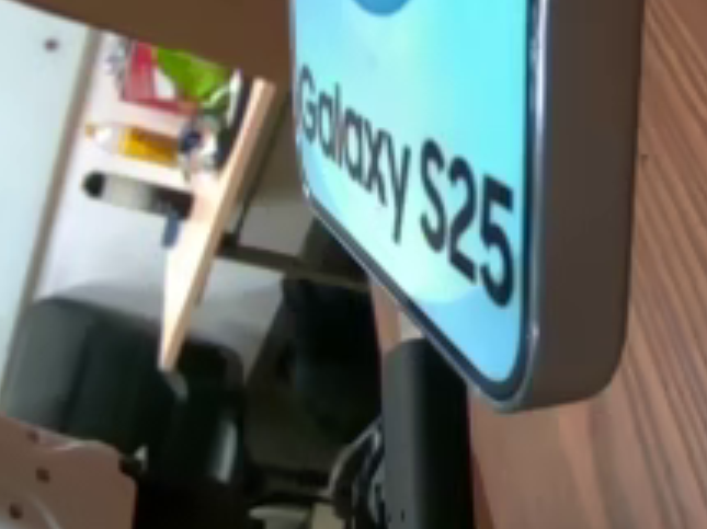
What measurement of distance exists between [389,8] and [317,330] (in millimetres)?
2515

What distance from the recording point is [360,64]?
9.9 centimetres

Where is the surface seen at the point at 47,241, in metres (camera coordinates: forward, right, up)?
(2.806, -0.773, 0.060)

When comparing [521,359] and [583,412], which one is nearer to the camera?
[521,359]

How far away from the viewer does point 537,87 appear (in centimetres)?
6.4

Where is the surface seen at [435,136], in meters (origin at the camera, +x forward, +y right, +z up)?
(0.081, 0.006, 0.010)

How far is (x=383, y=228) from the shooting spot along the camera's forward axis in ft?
0.318

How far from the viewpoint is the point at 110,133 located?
252.4 cm

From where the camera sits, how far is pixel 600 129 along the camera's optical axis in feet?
0.212

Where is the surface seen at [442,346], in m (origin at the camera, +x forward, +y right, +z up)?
(0.085, 0.007, -0.007)

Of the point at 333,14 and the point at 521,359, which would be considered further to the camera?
the point at 333,14

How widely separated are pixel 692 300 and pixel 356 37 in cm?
28.0

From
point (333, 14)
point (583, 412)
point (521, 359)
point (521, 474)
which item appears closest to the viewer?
point (521, 359)

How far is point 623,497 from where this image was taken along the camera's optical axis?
366 millimetres

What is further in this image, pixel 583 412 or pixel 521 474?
pixel 521 474

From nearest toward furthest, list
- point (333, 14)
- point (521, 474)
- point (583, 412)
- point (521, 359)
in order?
point (521, 359), point (333, 14), point (583, 412), point (521, 474)

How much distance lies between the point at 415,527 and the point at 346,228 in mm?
33

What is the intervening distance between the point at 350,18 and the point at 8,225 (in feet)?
9.213

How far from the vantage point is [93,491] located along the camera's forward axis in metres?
0.391

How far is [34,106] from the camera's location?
264.4 cm

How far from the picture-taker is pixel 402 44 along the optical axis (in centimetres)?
8.6

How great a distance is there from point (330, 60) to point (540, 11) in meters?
0.049
